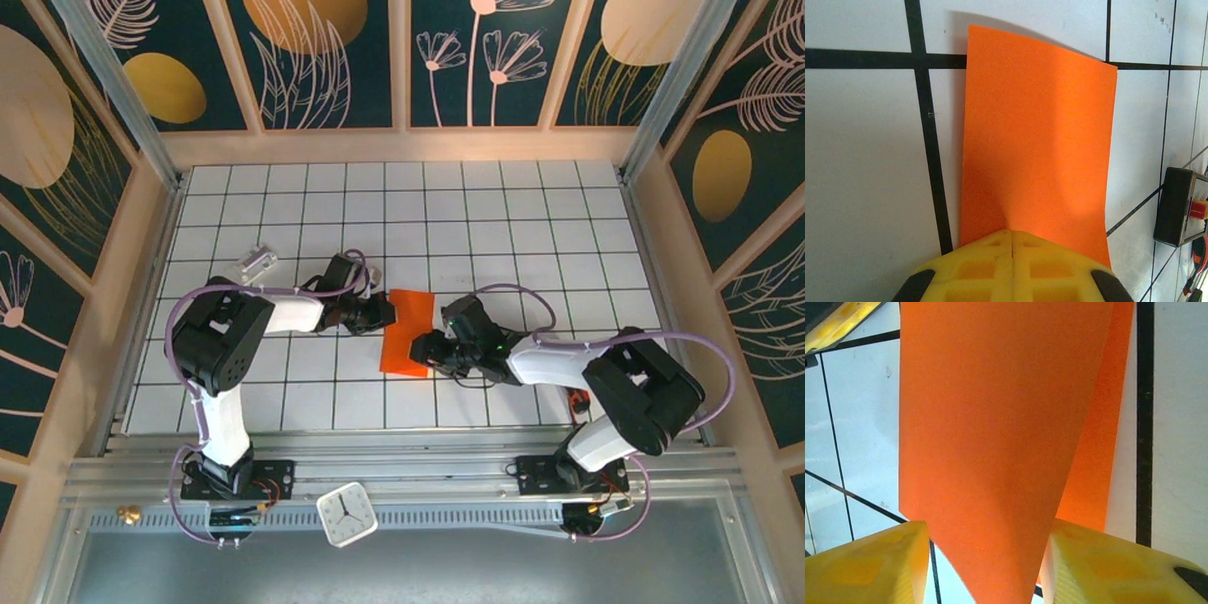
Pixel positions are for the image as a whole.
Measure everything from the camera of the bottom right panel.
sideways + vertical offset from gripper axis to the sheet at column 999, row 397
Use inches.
Needs 0.3 inches to the right and 1.1 inches up to point at the sheet at column 999, row 397.
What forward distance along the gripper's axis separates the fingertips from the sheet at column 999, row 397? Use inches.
That'd be 1.4 inches.
